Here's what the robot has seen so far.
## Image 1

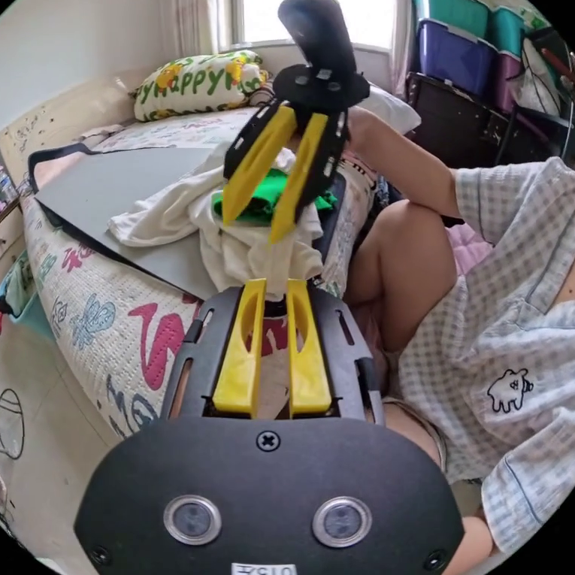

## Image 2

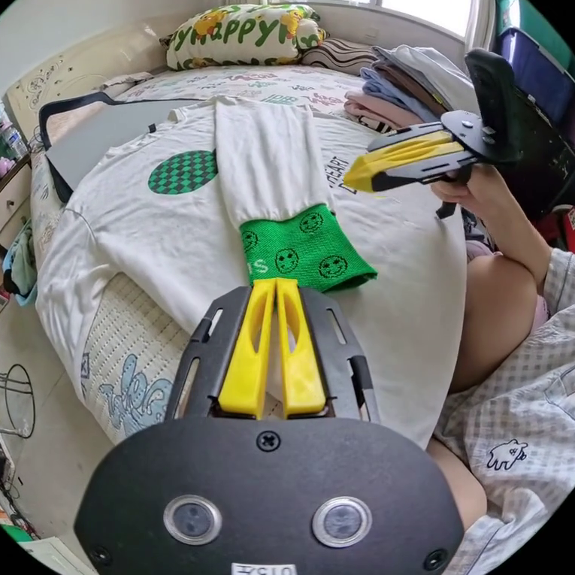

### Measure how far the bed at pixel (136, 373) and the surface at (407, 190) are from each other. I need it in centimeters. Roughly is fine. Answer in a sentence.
I'd say 43 centimeters.

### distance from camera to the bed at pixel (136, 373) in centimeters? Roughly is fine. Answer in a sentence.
The depth is 16 centimeters.

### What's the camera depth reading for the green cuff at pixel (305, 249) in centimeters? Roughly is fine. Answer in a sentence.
Its depth is about 21 centimeters.

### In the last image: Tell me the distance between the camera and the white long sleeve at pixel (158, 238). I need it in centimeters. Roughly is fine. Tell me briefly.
Around 22 centimeters.

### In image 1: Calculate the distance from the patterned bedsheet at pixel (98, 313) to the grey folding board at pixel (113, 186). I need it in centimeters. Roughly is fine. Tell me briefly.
roughly 45 centimeters

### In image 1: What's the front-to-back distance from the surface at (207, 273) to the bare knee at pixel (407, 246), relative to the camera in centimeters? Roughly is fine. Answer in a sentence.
That's about 13 centimeters.

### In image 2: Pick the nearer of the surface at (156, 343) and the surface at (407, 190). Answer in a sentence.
The surface at (156, 343) is closer.

